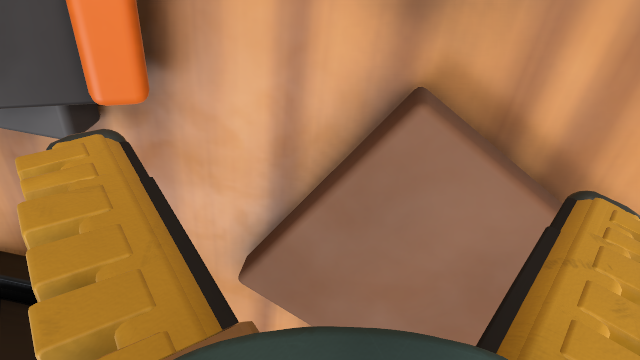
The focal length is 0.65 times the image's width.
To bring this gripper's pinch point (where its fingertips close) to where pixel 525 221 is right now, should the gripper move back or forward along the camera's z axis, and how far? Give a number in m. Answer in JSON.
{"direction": "forward", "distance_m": 0.065}

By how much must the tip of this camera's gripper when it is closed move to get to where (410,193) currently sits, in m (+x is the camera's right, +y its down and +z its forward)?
(0.033, -0.001, 0.066)

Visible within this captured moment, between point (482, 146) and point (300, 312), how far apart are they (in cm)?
14.2

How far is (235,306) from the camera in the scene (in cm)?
29.2

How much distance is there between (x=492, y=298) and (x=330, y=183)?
0.338ft

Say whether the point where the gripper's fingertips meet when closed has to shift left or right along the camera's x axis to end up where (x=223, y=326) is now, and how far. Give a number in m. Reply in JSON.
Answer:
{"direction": "left", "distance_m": 0.022}

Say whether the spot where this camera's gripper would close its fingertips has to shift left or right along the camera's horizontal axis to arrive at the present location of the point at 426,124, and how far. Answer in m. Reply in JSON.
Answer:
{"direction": "right", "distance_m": 0.035}

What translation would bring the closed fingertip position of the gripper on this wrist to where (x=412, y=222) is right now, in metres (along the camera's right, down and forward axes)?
(0.036, 0.013, 0.076)

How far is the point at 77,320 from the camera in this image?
60mm

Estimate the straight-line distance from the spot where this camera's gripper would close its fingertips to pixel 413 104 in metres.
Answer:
0.07

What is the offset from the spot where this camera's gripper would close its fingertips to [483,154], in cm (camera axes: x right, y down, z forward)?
(5.9, -1.7, 5.1)

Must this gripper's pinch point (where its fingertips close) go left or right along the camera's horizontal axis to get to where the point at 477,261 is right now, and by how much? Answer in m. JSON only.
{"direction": "right", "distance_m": 0.069}

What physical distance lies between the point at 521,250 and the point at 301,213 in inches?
4.10

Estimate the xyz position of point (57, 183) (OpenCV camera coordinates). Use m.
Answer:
(-0.053, 0.001, 0.085)

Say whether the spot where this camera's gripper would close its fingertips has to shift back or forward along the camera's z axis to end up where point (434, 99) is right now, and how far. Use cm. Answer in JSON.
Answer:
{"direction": "forward", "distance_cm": 5.4}

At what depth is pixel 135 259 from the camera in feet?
0.23

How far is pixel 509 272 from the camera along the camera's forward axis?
0.20 meters

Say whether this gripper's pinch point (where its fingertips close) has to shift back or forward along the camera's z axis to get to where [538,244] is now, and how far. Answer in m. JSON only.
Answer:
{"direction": "back", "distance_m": 0.026}

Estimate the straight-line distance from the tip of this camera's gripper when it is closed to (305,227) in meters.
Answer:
0.09

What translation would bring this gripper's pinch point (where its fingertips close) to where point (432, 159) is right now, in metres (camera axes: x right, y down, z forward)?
(0.040, -0.016, 0.055)
